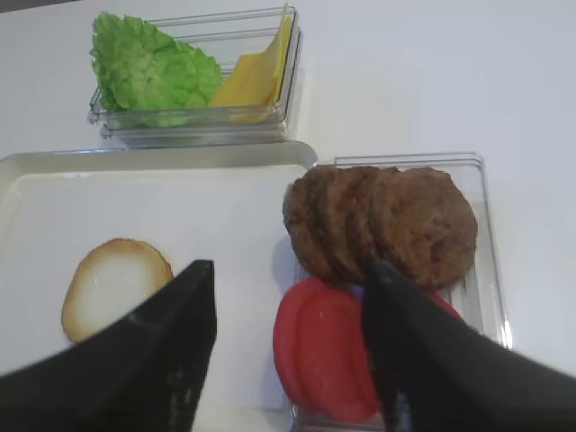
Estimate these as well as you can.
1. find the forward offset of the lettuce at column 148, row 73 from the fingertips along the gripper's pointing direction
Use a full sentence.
Looking down the gripper's axis, the fingertips are behind the lettuce at column 148, row 73 by 37.5 cm.
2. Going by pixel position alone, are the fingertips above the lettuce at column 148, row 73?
No.
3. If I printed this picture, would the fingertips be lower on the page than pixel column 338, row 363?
No.
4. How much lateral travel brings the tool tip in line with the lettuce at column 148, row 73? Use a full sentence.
The horizontal offset in the image from the tool tip to the lettuce at column 148, row 73 is 14.5 cm to the left.
